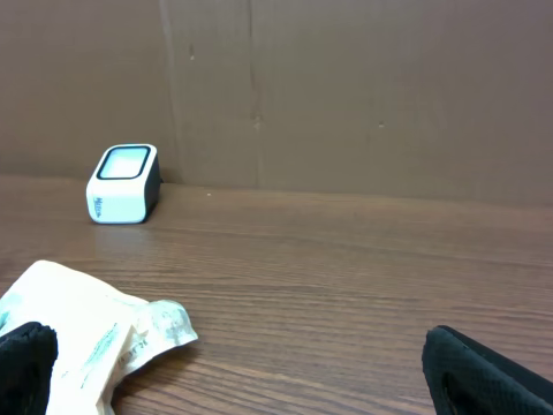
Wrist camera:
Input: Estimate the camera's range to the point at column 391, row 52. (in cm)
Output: 53.0 centimetres
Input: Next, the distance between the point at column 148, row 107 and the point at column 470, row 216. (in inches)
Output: 21.4 inches
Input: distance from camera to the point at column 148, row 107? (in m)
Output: 0.645 metres
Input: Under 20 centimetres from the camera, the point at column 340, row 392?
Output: no
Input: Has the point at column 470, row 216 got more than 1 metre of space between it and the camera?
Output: no
